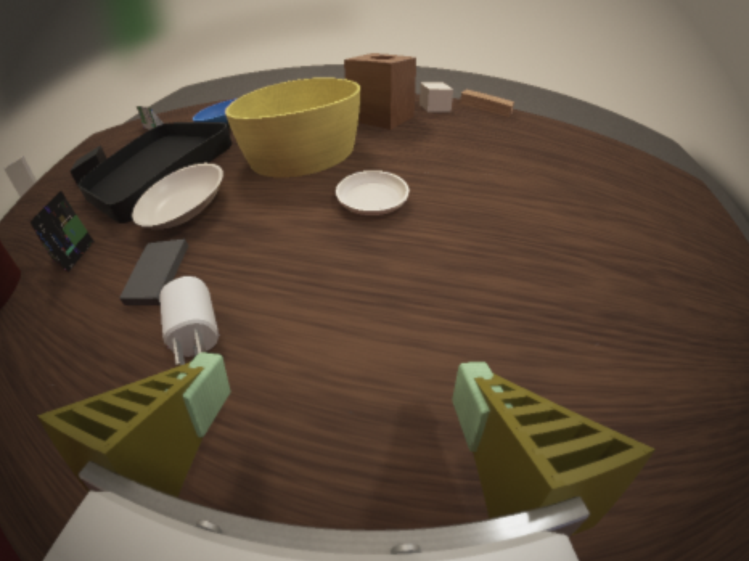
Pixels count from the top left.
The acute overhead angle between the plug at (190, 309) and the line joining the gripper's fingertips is 60°.
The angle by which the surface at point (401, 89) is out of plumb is 0°.
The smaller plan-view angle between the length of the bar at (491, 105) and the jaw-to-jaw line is 29°.
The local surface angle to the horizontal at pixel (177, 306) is 2°.
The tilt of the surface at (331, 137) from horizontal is 81°.
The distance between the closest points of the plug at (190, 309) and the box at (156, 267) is 0.02 metres.
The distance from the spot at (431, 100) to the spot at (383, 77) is 0.10 metres.
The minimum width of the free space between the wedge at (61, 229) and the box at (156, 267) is 0.10 metres.
